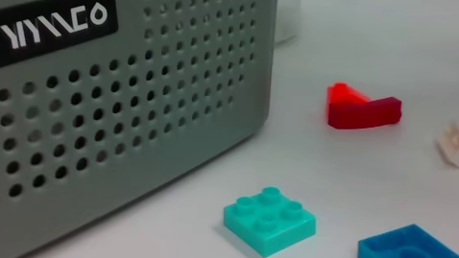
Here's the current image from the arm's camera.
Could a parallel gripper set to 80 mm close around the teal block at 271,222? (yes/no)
yes
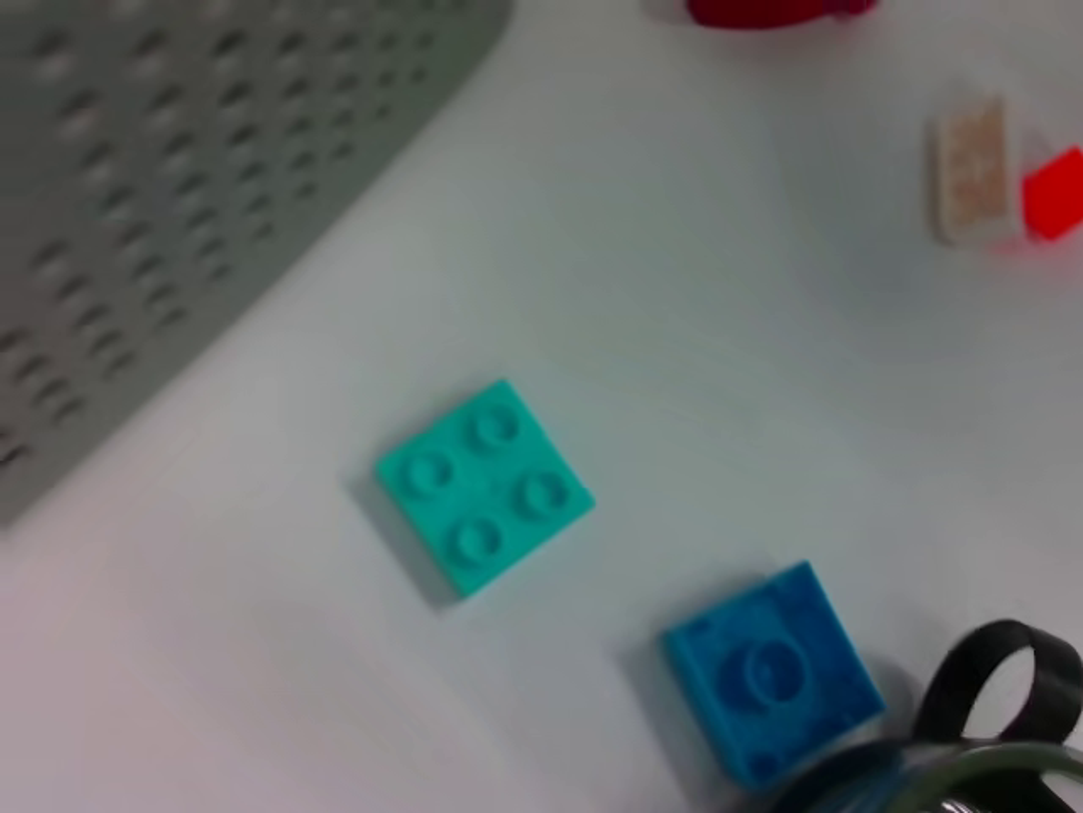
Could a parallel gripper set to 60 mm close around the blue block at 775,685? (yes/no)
yes
